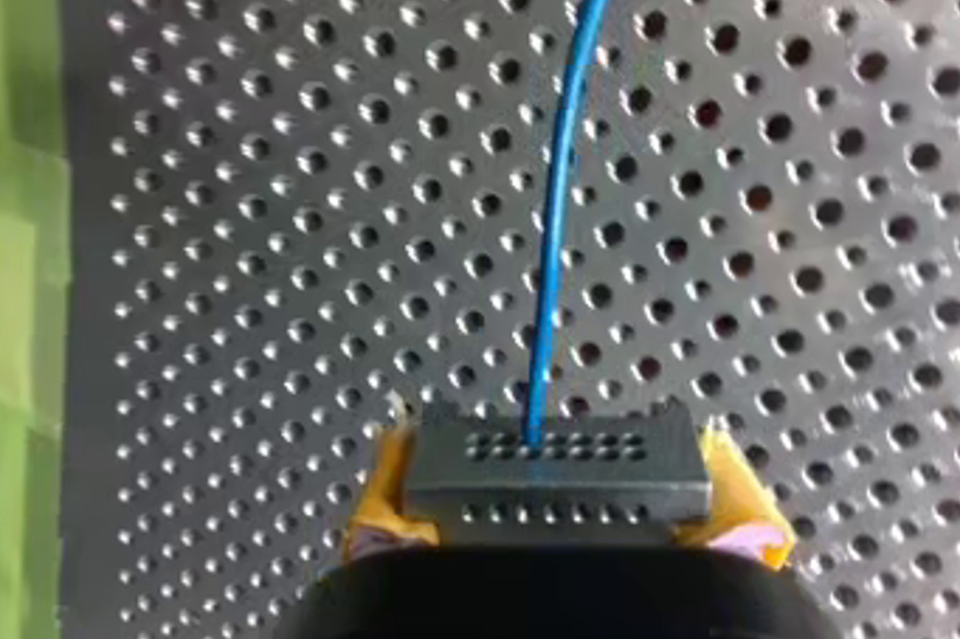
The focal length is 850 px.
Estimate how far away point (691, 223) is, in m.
0.255
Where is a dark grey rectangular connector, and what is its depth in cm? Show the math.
Position in the image: (612, 482)
Edges: (409, 472), (705, 472)
Size in the image = 705 - 409 = 296 px
Actual size ≈ 3.9 cm
Distance from the camera = focal length × actual size / size in the image = 850 × 3.9 / 296 = 11.2 cm
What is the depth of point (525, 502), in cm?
11.0
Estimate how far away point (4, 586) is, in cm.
37.9
